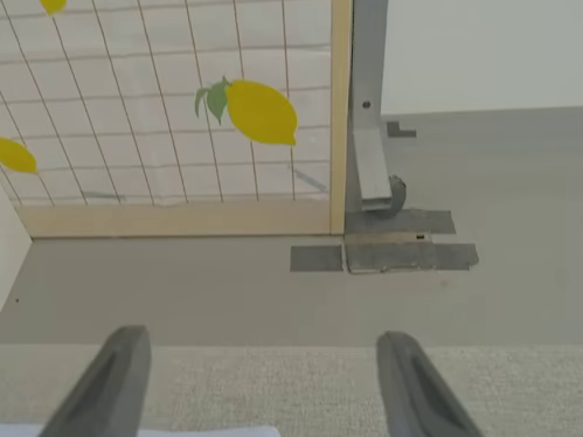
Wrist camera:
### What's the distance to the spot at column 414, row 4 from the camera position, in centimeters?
80.7 cm

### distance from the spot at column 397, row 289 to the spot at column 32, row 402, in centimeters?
56.8 cm

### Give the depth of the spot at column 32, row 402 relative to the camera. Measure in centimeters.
25.5 cm

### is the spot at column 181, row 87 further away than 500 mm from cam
yep

